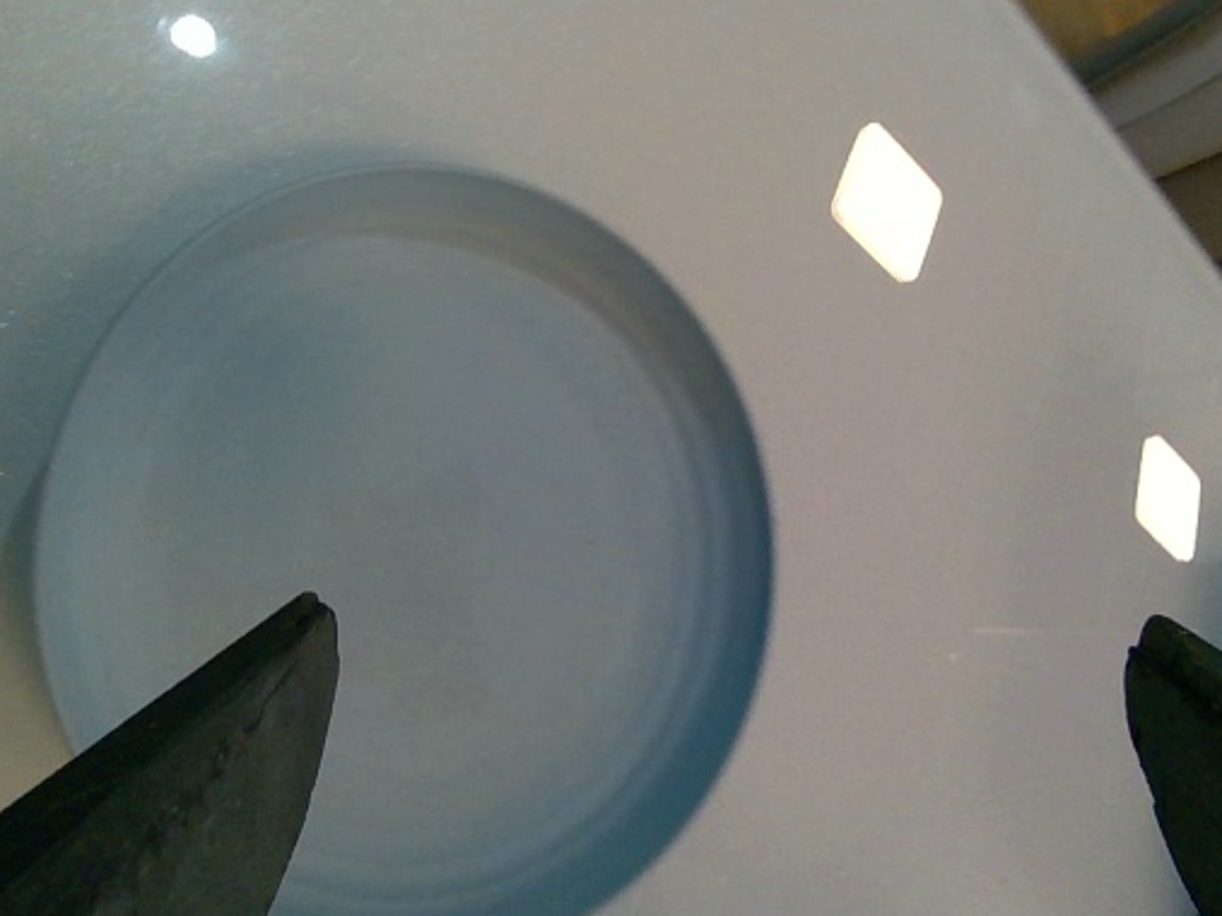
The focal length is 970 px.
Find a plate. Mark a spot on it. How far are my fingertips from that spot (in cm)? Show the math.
Where the fingertips would meet: pixel (724, 636), depth ≈ 10.2 cm
Plate: pixel (408, 396), depth ≈ 27.0 cm
Ahead = object depth - fingertip depth = 27.0 - 10.2 = 16.8 cm
Right of the fingertips ≈ -7.4 cm
Down from the fingertips ≈ -3.2 cm
Straight-line distance = sqrt(ahead^2 + right^2 + down^2) = sqrt(16.8^2 + (-7.4)^2 + (-3.2)^2) = 18.6 cm
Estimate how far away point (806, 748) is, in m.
0.338
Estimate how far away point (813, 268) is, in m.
0.393
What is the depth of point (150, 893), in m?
0.067
